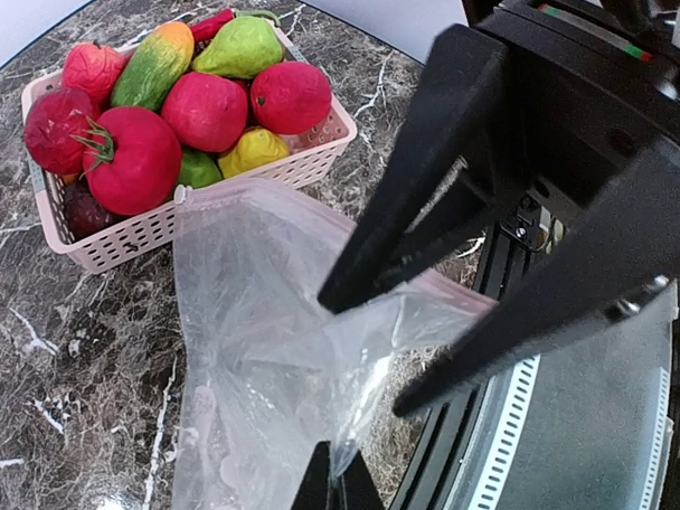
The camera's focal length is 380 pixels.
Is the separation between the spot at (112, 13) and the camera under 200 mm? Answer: No
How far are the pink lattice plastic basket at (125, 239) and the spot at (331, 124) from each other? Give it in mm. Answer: Looks like 225 mm.
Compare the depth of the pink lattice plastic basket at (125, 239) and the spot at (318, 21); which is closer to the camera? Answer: The pink lattice plastic basket at (125, 239) is the nearer one.
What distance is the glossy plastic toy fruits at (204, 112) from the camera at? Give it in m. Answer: Close to 0.284 m.
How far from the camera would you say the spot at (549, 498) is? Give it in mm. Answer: It's 357 mm away.
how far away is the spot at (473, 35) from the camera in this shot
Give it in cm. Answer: The camera is 7.8 cm from the spot at (473, 35).
